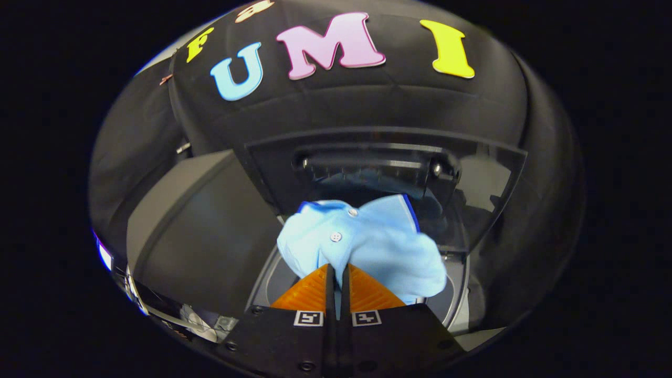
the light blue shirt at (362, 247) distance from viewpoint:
15.6 cm
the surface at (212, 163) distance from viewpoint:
22.5 cm
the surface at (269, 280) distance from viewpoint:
29.5 cm
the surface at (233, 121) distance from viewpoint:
68.1 cm
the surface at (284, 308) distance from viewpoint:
7.0 cm
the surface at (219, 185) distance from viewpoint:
23.1 cm
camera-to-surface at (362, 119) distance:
58.0 cm
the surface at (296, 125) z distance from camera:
65.4 cm
